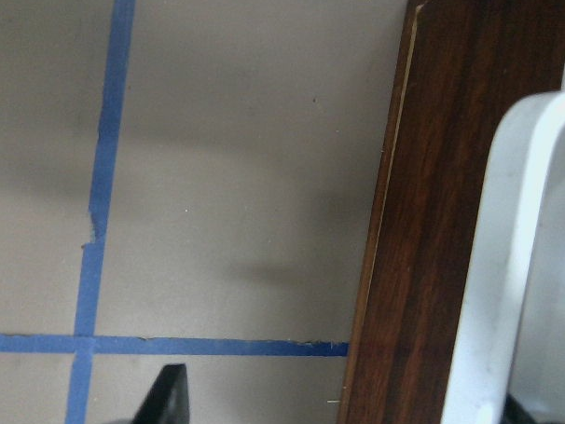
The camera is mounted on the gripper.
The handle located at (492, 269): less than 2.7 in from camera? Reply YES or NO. NO
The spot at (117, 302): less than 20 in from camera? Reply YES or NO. YES
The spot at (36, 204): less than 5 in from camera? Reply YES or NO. NO
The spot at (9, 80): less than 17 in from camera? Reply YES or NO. YES
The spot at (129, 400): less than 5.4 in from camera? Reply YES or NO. NO
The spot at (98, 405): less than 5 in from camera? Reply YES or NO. NO
